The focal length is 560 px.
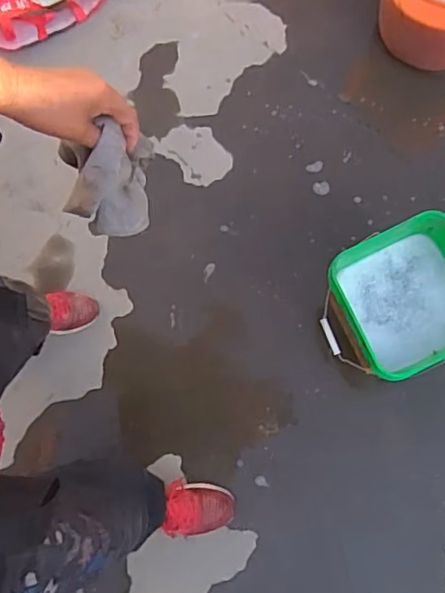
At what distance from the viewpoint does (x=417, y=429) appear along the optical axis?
116.6cm

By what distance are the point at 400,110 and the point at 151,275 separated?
2.300 feet

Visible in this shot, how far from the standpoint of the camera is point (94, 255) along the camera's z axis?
1.317 meters

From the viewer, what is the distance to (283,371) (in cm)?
121.4

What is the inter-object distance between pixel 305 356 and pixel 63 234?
2.092ft

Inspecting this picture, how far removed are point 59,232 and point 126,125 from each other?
837mm

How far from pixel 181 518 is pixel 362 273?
23.54 inches

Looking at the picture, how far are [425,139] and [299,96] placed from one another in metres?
0.314

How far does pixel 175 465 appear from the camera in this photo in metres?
1.208

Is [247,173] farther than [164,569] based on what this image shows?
Yes

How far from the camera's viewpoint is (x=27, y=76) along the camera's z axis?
0.484 metres

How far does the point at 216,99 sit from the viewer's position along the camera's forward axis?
4.431 feet

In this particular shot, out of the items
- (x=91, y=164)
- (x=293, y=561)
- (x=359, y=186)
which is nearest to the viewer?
(x=91, y=164)

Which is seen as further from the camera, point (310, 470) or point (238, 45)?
point (238, 45)

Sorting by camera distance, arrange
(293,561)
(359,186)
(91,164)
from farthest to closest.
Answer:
(359,186), (293,561), (91,164)

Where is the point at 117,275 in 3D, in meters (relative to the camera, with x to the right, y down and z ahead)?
(-0.241, -0.050, 1.299)

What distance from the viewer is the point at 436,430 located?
1.162 meters

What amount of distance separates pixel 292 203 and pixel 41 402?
0.718 metres

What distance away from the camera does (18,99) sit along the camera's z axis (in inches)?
18.96

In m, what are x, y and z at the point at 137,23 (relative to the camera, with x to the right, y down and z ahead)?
(-0.216, -0.700, 1.419)

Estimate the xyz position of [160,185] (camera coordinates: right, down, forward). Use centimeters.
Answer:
(-14.6, -26.7, 132.7)

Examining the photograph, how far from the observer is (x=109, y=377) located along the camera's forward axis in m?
1.272

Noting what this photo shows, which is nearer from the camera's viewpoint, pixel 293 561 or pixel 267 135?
pixel 293 561
